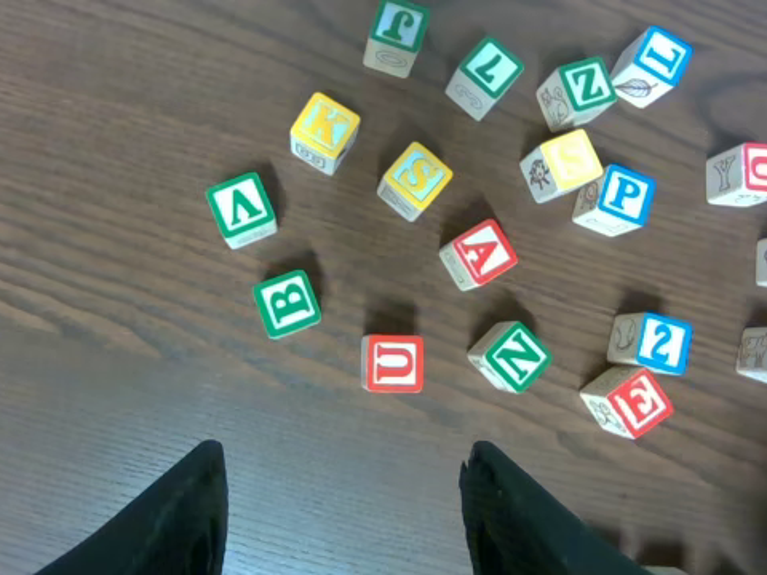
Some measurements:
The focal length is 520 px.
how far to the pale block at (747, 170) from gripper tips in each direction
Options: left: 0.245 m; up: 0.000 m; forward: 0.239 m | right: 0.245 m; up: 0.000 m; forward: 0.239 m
right: 0.245 m; up: 0.000 m; forward: 0.239 m
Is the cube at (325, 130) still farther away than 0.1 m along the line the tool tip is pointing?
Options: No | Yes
Yes
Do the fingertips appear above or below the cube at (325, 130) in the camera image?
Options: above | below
below
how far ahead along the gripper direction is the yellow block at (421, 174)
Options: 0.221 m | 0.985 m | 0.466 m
0.221 m
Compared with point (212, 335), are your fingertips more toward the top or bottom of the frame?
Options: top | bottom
bottom
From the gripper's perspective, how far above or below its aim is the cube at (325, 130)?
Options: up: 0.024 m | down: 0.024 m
up: 0.024 m
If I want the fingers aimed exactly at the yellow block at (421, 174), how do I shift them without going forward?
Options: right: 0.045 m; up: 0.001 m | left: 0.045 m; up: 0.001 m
right: 0.045 m; up: 0.001 m
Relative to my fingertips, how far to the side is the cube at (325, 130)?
left: 0.009 m
